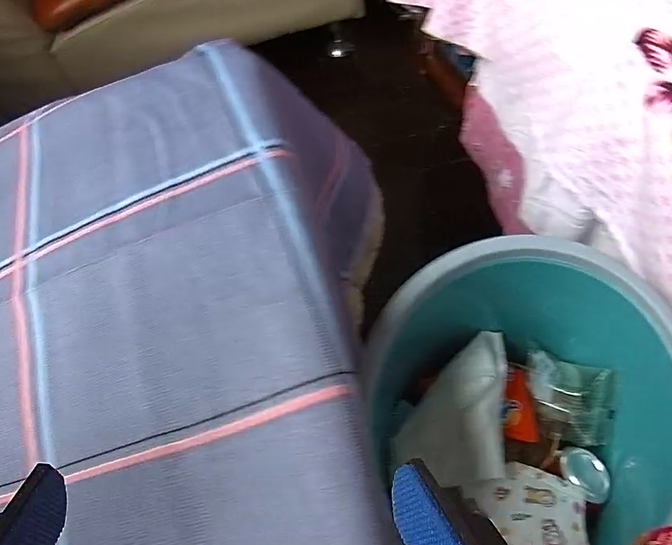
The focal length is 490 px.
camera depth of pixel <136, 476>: 8 in
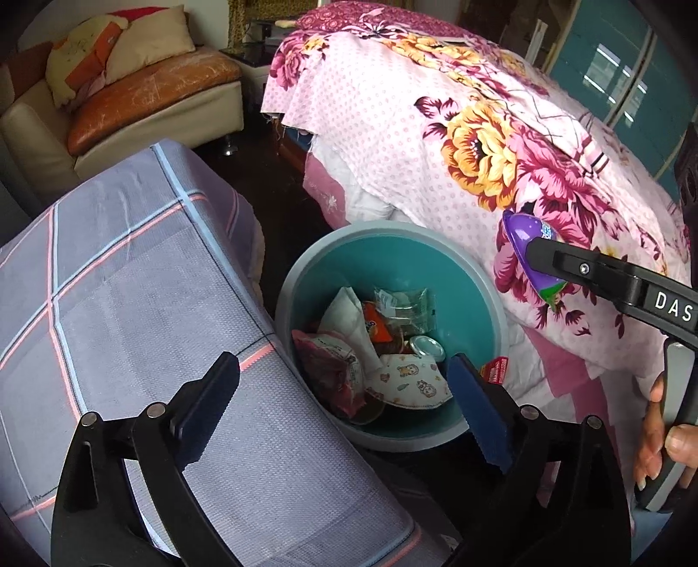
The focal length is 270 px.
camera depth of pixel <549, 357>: 10 in
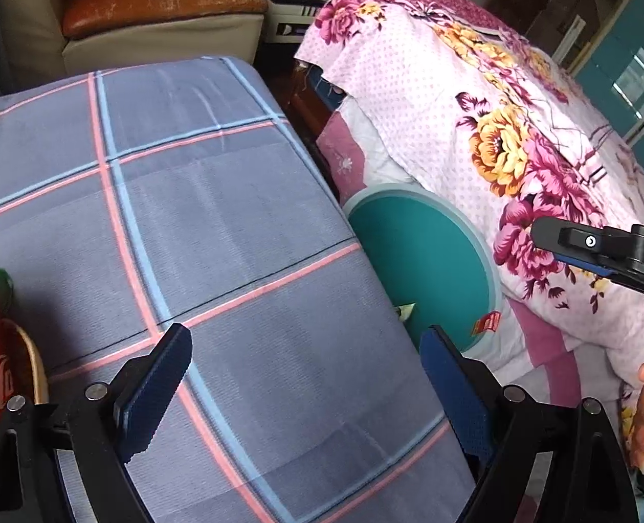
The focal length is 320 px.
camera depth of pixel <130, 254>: 7 in
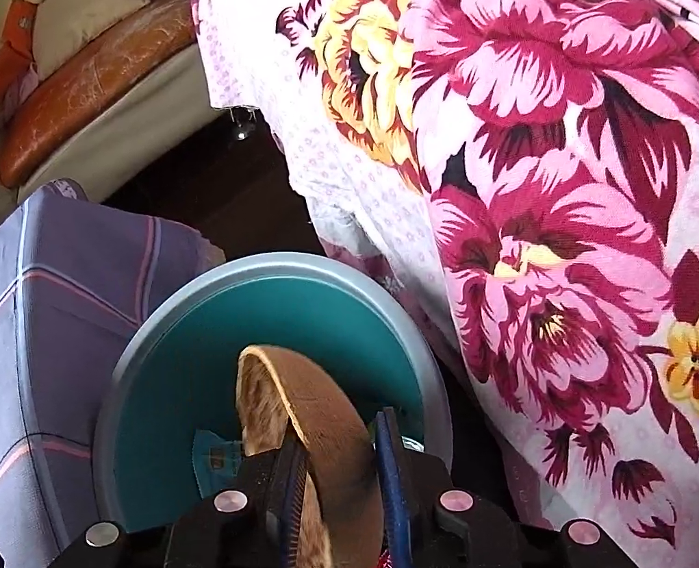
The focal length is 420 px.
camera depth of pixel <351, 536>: 4 in
